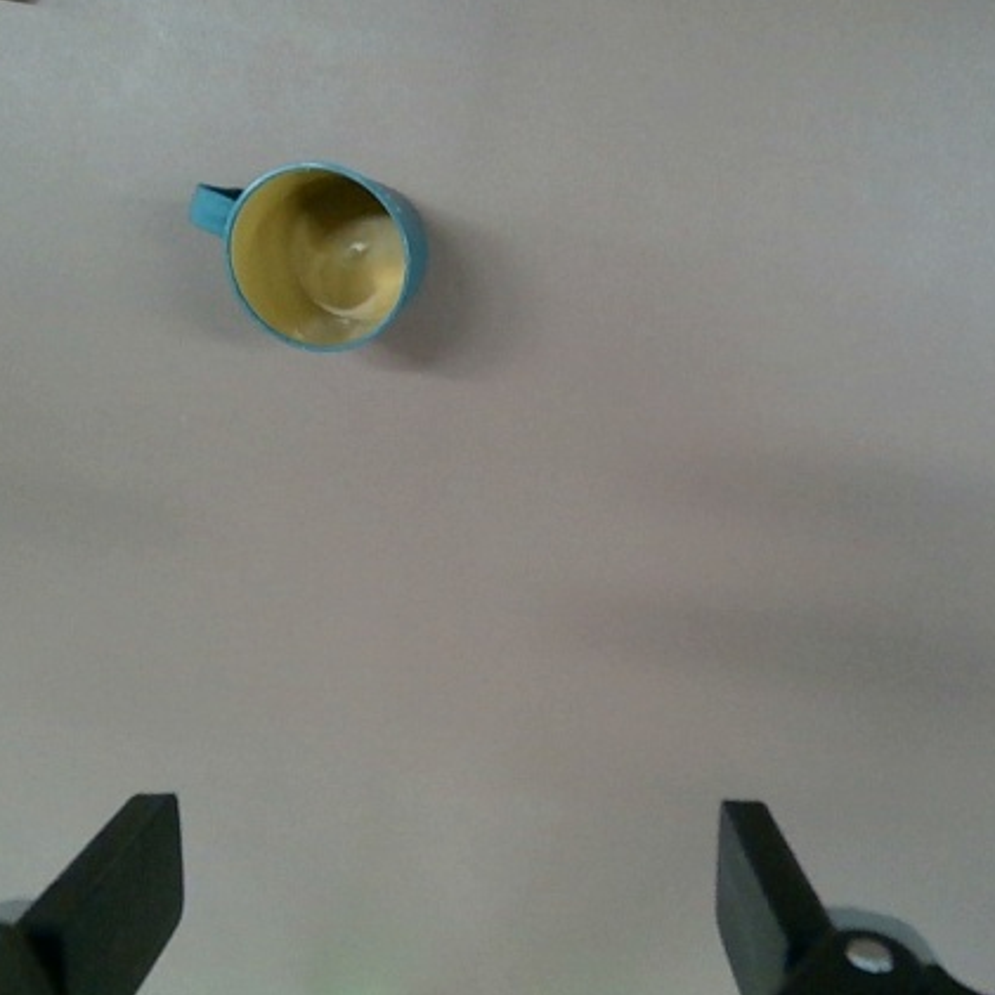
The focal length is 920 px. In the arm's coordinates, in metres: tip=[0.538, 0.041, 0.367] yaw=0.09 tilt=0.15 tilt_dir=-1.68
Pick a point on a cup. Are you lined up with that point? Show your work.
Cup: pixel (327, 249)
Spot straight below the gripper: (512, 425)
Gap right in the picture ~ -0.098 m
Gap up in the picture ~ 0.098 m
Picture right, in the arm's axes = (cos(yaw), sin(yaw)) = (cos(0.09), sin(0.09)) = (0.996, 0.090)
Picture up, in the arm's axes = (-sin(yaw), cos(yaw)) = (-0.090, 0.996)
Move = gap right * picture right + gap up * picture up = -0.098 * (0.996, 0.090) + 0.098 * (-0.090, 0.996) = (-0.106, 0.089) m
New position = tip + move = (0.538, 0.041) + (-0.106, 0.089) = (0.432, 0.130) m
Distance to move = sqrt((-0.106)**2 + 0.089**2) = 0.138 m
Lined up (within 0.02 m)? 0.138 >= 0.02, so no
